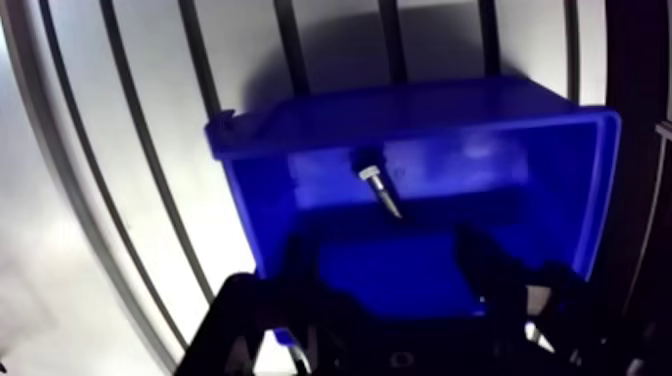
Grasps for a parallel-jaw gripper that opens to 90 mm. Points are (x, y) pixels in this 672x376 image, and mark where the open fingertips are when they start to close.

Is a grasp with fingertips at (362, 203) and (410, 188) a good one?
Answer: Yes

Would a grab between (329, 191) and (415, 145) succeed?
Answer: No

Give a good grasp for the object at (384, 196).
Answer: [[358, 201], [406, 178]]

